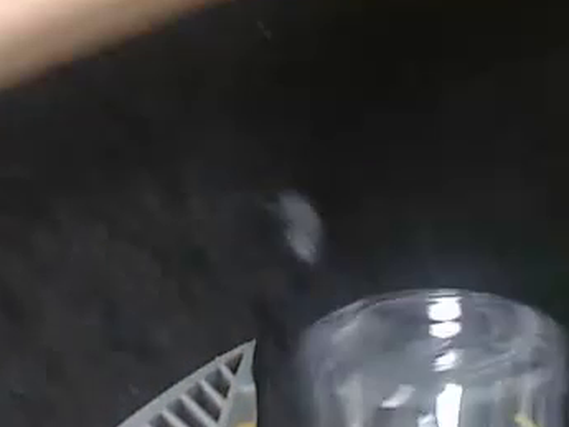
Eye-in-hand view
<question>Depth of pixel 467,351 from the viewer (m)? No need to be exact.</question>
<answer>0.14 metres</answer>
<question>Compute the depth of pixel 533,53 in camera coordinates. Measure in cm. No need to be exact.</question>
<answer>13 centimetres</answer>
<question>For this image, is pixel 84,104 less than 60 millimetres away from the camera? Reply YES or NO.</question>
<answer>NO</answer>
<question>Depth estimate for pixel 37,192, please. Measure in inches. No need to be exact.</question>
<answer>6 inches</answer>
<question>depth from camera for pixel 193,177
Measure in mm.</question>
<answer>143 millimetres</answer>
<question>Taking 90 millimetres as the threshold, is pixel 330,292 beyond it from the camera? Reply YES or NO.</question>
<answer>YES</answer>
